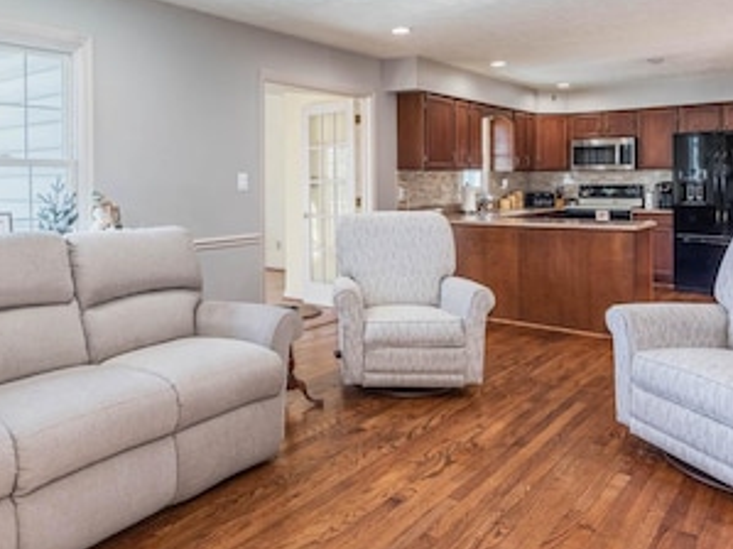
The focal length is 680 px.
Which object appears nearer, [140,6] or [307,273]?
[140,6]

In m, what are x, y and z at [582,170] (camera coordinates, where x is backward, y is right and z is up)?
(-8.69, 2.67, 1.35)

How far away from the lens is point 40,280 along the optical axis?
2.68 m

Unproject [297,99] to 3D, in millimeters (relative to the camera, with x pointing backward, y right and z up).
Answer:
(-6849, -727, 1830)

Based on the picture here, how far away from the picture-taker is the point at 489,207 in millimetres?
7668

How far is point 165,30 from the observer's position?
4.11m

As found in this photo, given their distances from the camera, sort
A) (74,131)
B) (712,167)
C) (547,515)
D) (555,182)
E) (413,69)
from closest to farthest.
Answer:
(547,515) → (74,131) → (413,69) → (712,167) → (555,182)

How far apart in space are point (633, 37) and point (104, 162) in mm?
4087

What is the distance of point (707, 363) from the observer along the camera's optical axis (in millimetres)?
2960

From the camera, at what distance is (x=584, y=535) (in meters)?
2.53

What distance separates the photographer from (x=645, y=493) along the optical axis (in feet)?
9.35

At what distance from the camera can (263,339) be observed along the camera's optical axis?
10.0 ft

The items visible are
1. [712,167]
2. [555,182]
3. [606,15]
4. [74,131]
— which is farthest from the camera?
[555,182]

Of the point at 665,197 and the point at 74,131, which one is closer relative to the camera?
the point at 74,131

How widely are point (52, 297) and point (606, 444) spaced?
2.53 m

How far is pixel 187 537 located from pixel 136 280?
1144 mm

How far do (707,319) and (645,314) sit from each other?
32 cm

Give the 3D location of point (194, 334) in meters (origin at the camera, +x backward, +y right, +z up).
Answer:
(-3.23, -0.82, -0.27)

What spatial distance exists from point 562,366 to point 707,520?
199cm

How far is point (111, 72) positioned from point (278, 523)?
2706 millimetres

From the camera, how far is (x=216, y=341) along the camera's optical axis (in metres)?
3.01

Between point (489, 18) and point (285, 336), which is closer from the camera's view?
point (285, 336)

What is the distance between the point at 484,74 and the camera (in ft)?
23.6
